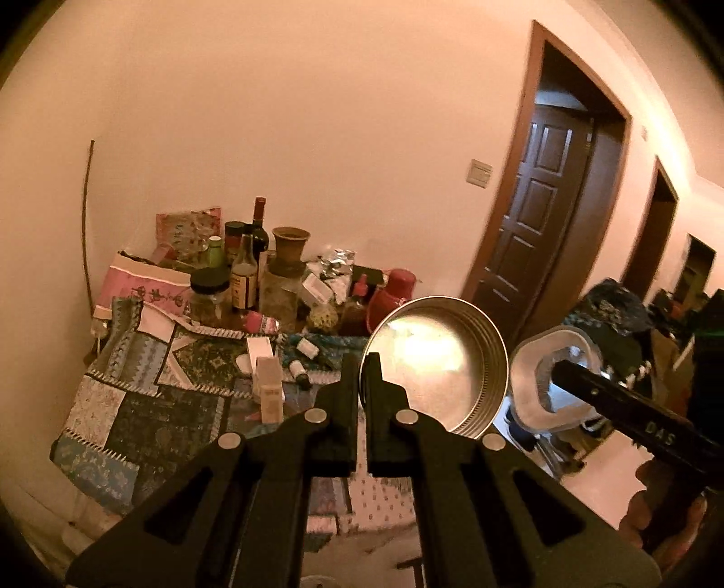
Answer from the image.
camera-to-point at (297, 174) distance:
771 mm.
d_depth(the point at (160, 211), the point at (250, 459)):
654 mm.
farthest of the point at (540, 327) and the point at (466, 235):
The point at (540, 327).
